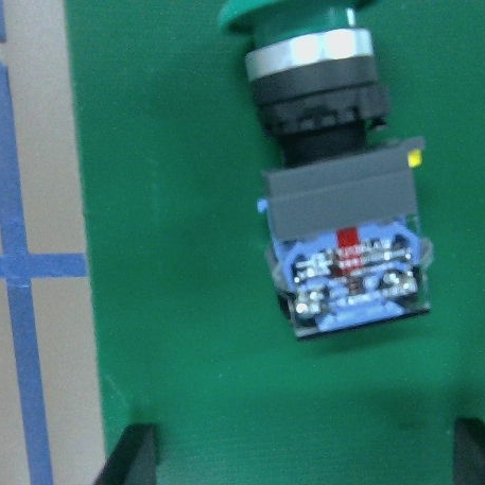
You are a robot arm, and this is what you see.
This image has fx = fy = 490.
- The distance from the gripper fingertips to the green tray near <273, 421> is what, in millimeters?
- Approx. 20 mm
